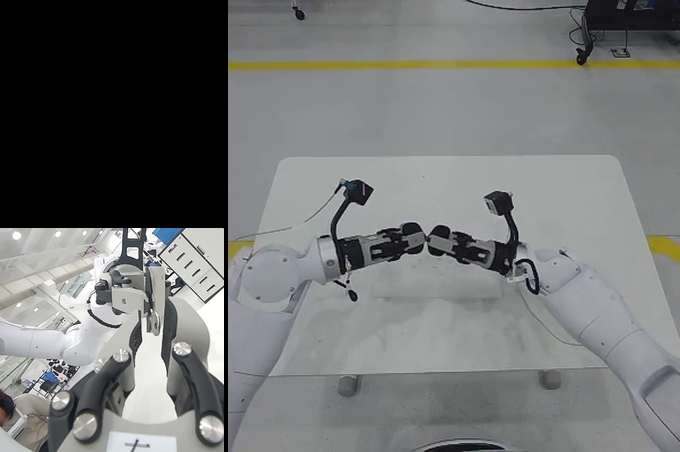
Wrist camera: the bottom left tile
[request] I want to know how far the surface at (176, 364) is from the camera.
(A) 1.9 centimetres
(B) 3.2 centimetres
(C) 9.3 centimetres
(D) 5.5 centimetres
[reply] C
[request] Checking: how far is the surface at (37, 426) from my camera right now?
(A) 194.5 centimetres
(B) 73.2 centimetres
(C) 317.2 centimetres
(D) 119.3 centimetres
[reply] D
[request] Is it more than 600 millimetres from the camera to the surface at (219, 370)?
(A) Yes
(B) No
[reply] B
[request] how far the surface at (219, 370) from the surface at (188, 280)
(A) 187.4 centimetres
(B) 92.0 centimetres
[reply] A
